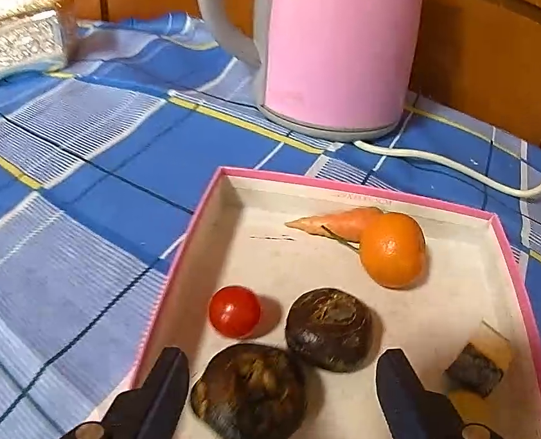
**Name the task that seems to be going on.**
Picking up food-like items from a tray

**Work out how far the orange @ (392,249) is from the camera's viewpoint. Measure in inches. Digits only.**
7.9

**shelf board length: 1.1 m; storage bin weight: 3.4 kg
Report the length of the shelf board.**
The shelf board is 1.1 m long.

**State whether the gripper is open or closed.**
The gripper is open.

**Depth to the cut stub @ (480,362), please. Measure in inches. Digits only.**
6.0

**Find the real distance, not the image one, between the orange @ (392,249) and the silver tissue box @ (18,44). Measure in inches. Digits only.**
20.8

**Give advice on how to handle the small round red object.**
Grip it gently around its sides so that it doesn't get squashed or roll away.

